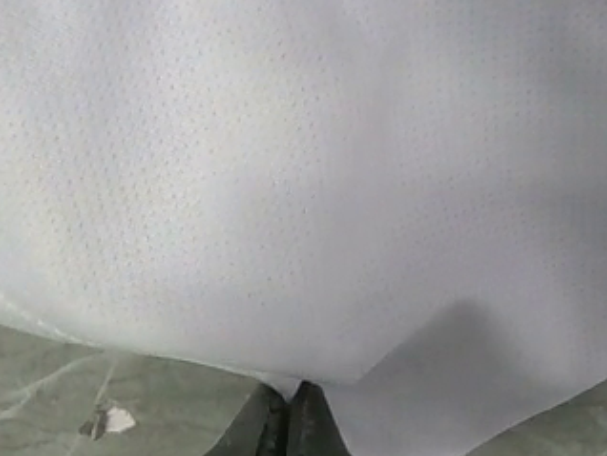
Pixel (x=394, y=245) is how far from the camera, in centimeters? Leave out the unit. 13.4
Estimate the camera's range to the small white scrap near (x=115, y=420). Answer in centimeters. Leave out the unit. 15.6
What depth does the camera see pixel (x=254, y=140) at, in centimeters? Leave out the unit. 12.5
